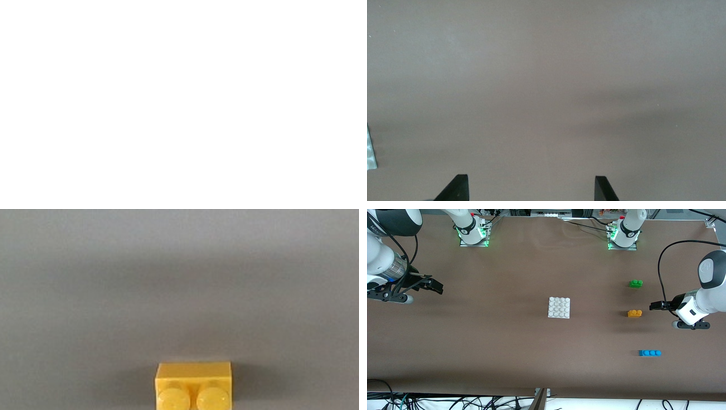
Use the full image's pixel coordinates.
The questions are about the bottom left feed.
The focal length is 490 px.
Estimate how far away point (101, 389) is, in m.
0.432
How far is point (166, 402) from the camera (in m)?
0.386
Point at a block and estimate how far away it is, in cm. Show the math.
Position in the image: (193, 389)
Edge pixels: (155, 389), (232, 389)
Size in pixels = 232 - 155 = 77 px
Real size: about 6.2 cm
Depth = focal length * real size / size in pixels = 490 * 6.2 / 77 = 39.5 cm
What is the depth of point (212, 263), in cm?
40.7
